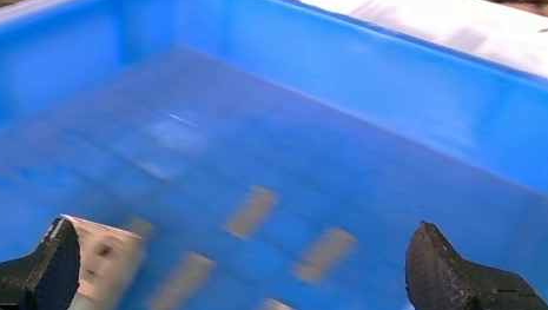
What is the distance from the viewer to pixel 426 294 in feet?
0.49

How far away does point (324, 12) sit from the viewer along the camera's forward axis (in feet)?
1.34

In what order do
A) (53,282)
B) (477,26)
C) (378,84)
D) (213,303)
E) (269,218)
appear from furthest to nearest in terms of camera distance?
(477,26), (378,84), (269,218), (213,303), (53,282)

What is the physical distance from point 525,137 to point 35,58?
341 mm

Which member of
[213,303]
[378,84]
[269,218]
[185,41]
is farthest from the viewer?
[185,41]

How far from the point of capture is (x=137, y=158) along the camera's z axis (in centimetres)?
34.1

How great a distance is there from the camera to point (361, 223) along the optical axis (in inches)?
12.23

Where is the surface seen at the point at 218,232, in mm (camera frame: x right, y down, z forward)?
(-32, 45, 292)

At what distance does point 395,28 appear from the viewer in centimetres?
62.0

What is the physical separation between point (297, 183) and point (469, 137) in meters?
0.13

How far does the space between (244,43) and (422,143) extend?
171mm

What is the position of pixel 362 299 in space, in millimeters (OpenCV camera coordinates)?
(45, 75, 263)

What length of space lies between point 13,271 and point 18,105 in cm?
28.0

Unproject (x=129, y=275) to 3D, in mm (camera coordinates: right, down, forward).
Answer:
(-76, 63, 257)

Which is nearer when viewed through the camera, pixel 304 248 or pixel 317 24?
pixel 304 248

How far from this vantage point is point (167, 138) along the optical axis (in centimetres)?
36.3

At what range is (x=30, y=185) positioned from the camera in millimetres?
307

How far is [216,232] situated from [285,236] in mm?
40

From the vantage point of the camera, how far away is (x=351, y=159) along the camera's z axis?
1.197ft

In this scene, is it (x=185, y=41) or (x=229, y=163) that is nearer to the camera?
(x=229, y=163)

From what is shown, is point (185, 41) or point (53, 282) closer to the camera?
point (53, 282)

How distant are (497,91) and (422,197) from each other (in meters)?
0.08

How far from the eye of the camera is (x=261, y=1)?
427 millimetres
